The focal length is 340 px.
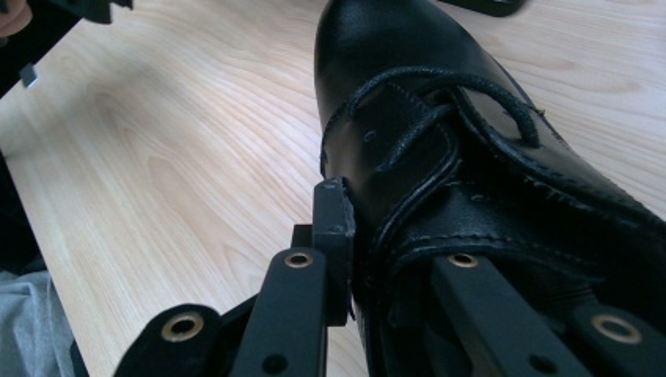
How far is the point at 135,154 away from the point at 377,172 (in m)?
0.293

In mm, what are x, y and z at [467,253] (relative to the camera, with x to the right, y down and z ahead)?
(28, 14, 71)

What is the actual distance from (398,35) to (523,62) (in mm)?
113

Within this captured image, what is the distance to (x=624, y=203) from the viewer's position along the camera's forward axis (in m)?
0.068

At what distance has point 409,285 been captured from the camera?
0.076m

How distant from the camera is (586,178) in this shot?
0.074 metres

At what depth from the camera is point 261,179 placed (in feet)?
0.815

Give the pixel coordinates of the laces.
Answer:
[440, 110]

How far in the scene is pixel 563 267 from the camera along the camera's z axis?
2.78 inches

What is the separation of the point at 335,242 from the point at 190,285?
192 millimetres

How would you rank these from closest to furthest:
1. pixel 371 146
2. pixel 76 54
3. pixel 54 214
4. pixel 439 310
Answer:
pixel 439 310
pixel 371 146
pixel 54 214
pixel 76 54

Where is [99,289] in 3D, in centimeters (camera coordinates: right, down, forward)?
(-17.9, 7.9, 26.1)

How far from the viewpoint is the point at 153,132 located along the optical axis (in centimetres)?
31.4

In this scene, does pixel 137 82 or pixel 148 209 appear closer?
pixel 148 209

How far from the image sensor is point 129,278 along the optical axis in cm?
25.5

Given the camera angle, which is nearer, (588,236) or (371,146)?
(588,236)

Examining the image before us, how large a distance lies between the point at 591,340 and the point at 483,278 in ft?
0.057

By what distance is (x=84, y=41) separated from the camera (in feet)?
1.436
